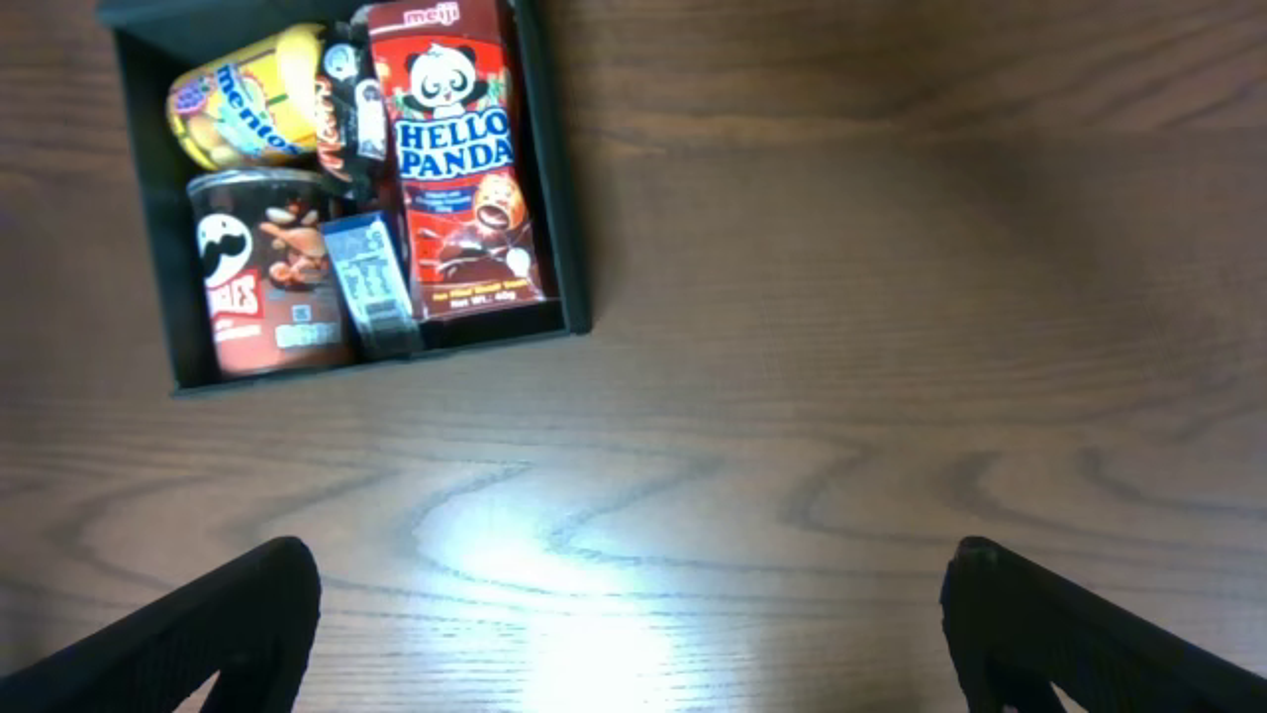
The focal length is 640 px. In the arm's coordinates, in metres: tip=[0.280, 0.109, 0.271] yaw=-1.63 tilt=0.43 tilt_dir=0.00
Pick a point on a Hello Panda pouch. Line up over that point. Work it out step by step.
Hello Panda pouch: pixel (438, 46)
Going straight down, the gripper lands at: (644, 413)
Gap right in the image ~ -0.089 m
Gap up in the image ~ 0.169 m
Image right, in the arm's axes = (cos(yaw), sin(yaw)) = (cos(-1.63), sin(-1.63)) = (-0.059, -0.998)
Image up, in the arm's axes = (-sin(yaw), cos(yaw)) = (0.998, -0.059)
Move = gap right * image right + gap up * image up = -0.089 * (-0.059, -0.998) + 0.169 * (0.998, -0.059) = (0.174, 0.079) m
New position = tip + move = (0.280, 0.109) + (0.174, 0.079) = (0.454, 0.188) m
Distance to move = sqrt(0.174**2 + 0.079**2) = 0.191 m
Already lined up (within 0.02 m)? 0.191 >= 0.02, so no
